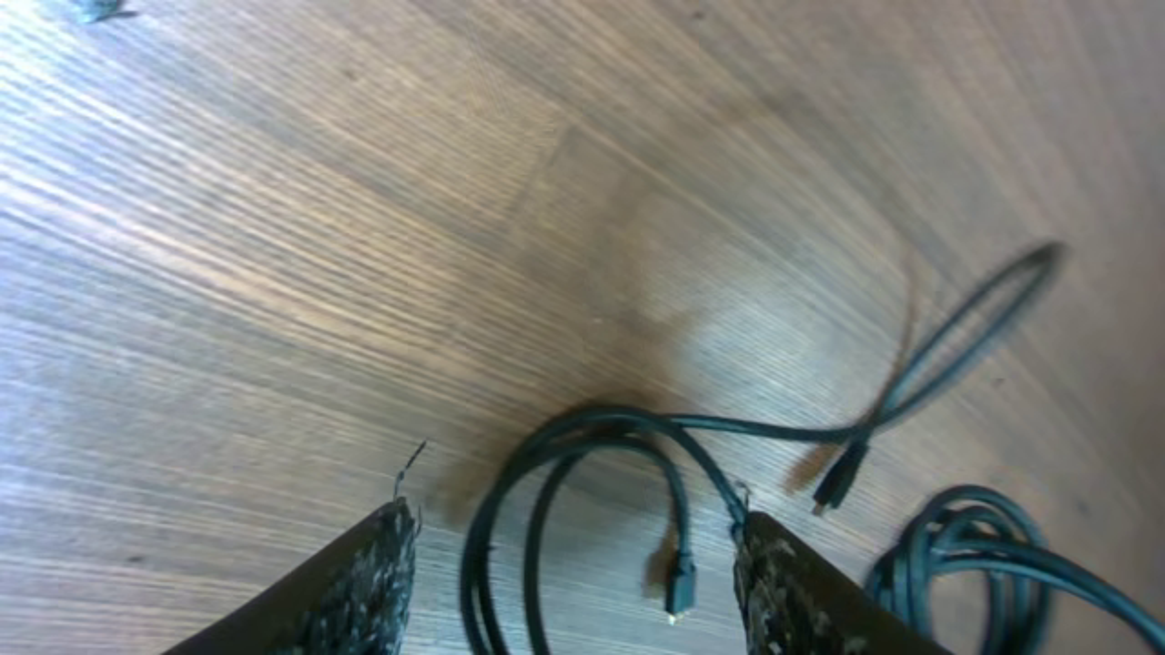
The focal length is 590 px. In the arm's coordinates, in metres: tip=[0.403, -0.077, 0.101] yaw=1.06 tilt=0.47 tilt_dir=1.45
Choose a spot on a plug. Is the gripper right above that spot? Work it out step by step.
Plug: pixel (840, 479)
Where the gripper would land: (433, 341)
Gap right in the image ≈ 0.202 m
Gap up in the image ≈ -0.099 m
Image right, in the arm's axes = (cos(yaw), sin(yaw)) = (cos(1.06), sin(1.06)) = (0.489, 0.872)
Image up, in the arm's axes = (-sin(yaw), cos(yaw)) = (-0.872, 0.489)
Move = gap right × image right + gap up × image up = 0.202 × (0.489, 0.872) + (-0.099) × (-0.872, 0.489) = (0.185, 0.128) m
Target = tip + move = (0.403, -0.077) + (0.185, 0.128) = (0.588, 0.051) m
Length of the move = √(0.185² + 0.128²) = 0.225 m
Lined up (within 0.02 m)? 0.225 ≥ 0.02, so no
